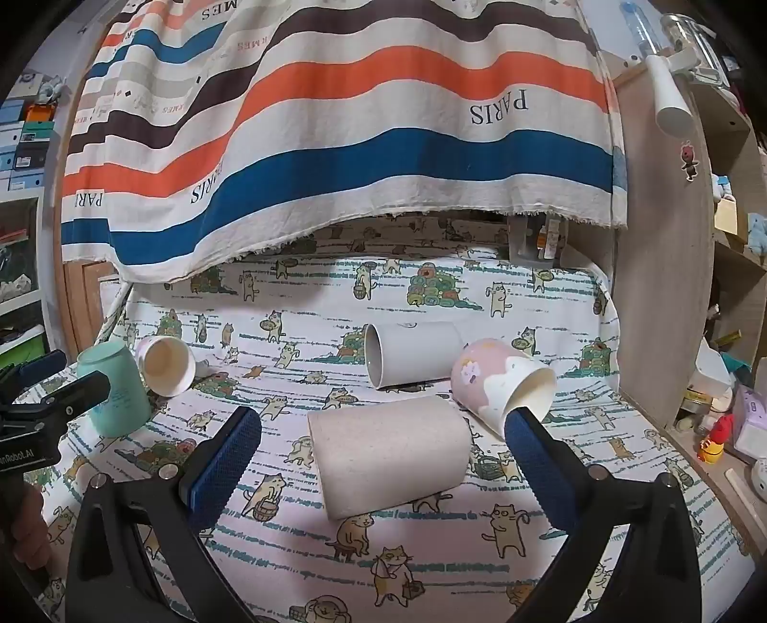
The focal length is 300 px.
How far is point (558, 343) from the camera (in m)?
0.397
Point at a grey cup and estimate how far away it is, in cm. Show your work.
Pixel: (412, 352)
Endpoints: (412, 325), (414, 385)
Size in pixels = √((414 - 412)² + (385 - 325)²) = 60 px
Physical size ≈ 7.4 cm
Distance from the camera = focal length × physical size / size in pixels = 300 × 7.4 / 60 = 37.0 cm
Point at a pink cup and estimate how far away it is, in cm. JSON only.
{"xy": [499, 384], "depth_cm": 24.7}
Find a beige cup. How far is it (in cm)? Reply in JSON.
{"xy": [391, 453], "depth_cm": 16.7}
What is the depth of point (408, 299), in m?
0.424
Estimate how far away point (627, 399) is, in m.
0.302
